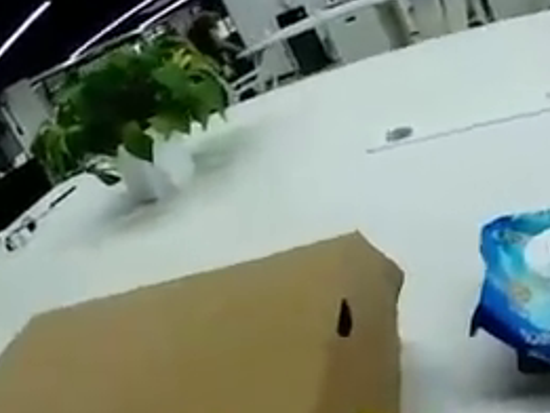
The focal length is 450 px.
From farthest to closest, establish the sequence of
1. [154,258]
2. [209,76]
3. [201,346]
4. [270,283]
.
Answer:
[209,76] → [154,258] → [270,283] → [201,346]

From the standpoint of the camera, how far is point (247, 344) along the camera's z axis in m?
0.184

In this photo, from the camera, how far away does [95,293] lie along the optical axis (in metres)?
0.572

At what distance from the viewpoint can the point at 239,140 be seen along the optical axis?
2.999 ft

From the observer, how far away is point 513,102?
498 millimetres

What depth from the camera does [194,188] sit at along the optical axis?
0.767m

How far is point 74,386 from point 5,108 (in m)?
6.448

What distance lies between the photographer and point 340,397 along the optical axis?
0.154m

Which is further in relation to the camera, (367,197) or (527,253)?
(367,197)

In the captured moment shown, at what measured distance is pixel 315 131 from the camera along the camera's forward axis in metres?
0.729

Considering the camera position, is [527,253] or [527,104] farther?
[527,104]

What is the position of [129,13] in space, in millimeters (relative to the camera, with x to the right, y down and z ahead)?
(-2056, -2731, 5628)

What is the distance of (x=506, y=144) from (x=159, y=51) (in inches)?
23.38

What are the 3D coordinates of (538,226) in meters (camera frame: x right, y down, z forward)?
(0.165, 0.011, 0.244)

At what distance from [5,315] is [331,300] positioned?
2.441 feet

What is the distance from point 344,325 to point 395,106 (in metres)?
0.559

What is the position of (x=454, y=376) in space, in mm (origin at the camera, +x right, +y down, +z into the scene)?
(103, 97, 229)

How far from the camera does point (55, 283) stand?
0.697m

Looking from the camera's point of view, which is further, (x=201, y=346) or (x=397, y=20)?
(x=397, y=20)

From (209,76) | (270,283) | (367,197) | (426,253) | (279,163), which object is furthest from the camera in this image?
(209,76)

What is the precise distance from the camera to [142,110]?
71.3 cm

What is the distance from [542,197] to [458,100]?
11.72 inches

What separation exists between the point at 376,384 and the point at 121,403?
11.8 centimetres
